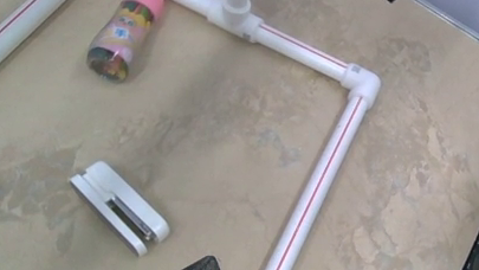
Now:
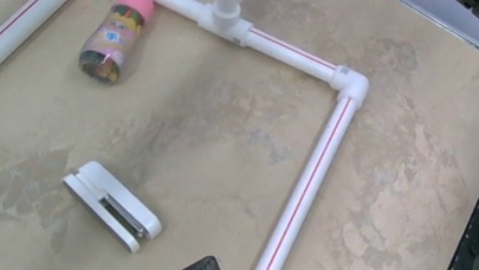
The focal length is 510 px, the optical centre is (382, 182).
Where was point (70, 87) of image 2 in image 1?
[77, 84]
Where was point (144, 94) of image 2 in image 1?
[153, 92]
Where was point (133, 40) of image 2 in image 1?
[142, 37]
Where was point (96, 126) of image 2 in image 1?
[103, 124]
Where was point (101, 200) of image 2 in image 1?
[108, 202]
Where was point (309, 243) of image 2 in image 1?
[319, 248]
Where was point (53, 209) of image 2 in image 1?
[60, 209]
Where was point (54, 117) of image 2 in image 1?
[61, 115]
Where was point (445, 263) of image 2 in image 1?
out of view
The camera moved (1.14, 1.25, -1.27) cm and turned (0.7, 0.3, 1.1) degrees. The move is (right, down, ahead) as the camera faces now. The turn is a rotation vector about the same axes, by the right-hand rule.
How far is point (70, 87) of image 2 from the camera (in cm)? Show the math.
In image 1: (77, 84)
Lens distortion: small
Corrected for the turn = (77, 84) rotated by (-0.7, -0.3, -1.1) degrees = (72, 96)
Parallax in y = 96 - 87 = 9 px, too small to triangulate
Estimated depth ≈ 57.9 cm
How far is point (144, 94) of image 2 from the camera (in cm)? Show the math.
In image 1: (153, 92)
Lens distortion: small
Corrected for the turn = (153, 92) rotated by (-0.7, -0.3, -1.1) degrees = (149, 103)
Parallax in y = 103 - 94 = 9 px, too small to triangulate
Estimated depth ≈ 60.2 cm
